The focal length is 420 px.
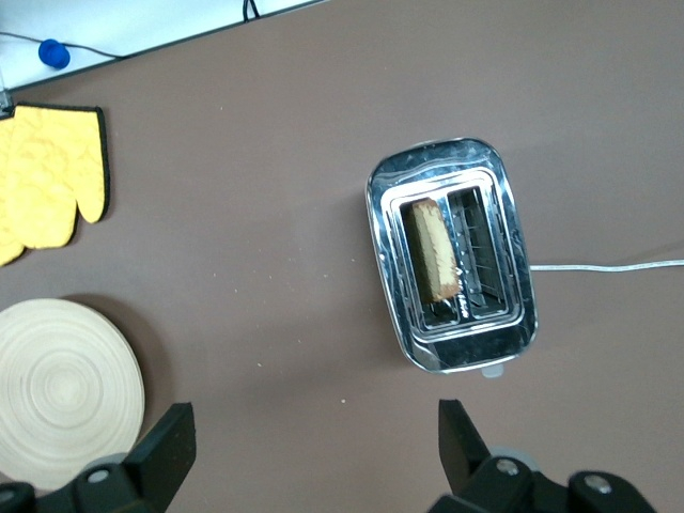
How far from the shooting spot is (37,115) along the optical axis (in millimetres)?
654

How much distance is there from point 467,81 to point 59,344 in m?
0.753

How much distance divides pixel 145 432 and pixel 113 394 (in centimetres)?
8.4

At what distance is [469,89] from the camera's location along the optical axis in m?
0.601

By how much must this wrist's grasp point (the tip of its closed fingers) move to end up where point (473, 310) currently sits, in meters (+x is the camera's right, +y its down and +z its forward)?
(0.150, -0.003, 0.282)

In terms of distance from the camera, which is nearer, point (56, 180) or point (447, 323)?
point (447, 323)

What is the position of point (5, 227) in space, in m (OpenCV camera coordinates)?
(-0.546, -0.050, 0.660)

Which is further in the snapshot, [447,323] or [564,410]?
[564,410]

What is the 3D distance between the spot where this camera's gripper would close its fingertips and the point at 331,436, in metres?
0.522

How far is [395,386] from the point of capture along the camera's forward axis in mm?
627

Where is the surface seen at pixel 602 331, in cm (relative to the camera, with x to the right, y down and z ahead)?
(37.4, 10.7, 59.5)

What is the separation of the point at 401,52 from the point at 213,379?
0.579 meters

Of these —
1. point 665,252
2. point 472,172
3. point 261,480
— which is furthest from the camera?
point 261,480

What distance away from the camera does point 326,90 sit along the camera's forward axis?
2.039 feet

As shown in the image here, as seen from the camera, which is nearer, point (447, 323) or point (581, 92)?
point (447, 323)

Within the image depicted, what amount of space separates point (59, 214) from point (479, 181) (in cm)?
63.8

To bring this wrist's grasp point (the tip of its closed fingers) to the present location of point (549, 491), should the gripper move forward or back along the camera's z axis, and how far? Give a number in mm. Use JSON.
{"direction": "back", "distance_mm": 62}

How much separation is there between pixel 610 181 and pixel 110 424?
84.5cm

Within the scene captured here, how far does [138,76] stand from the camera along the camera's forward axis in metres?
0.650

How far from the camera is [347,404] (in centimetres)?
63.5

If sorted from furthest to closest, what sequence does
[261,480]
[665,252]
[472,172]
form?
[261,480] > [665,252] > [472,172]

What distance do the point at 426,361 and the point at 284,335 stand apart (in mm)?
269

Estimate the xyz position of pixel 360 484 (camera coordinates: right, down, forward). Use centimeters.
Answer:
(2.5, 35.1, 63.7)

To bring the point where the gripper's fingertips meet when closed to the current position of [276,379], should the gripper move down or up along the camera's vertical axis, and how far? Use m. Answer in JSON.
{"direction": "down", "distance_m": 0.130}

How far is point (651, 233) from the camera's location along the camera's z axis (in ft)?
1.920

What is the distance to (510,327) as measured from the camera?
43.1 centimetres

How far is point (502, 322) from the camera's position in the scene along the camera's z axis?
433 mm
